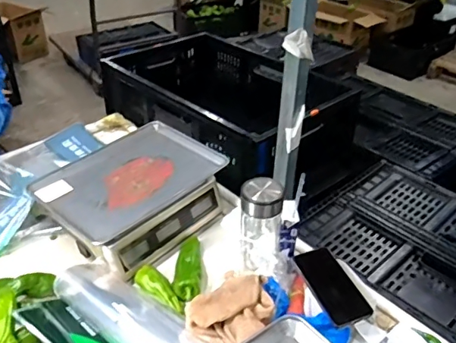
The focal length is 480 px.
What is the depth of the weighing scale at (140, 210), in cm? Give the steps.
Edges: (76, 241), (225, 156)
Real span parallel to the image plane ≈ 35.1 cm
Apparent span = √((225 − 76)² + (241 − 156)²) = 172 px
Depth = focal length × real span / apparent span = 480 × 35.1 / 172 = 98.0 cm
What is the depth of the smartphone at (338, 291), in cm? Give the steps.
Edges: (305, 252), (357, 321)
Real span parallel to the image plane ≈ 13.9 cm
Apparent span = √((357 − 305)² + (321 − 252)²) = 86 px
Depth = focal length × real span / apparent span = 480 × 13.9 / 86 = 77.6 cm
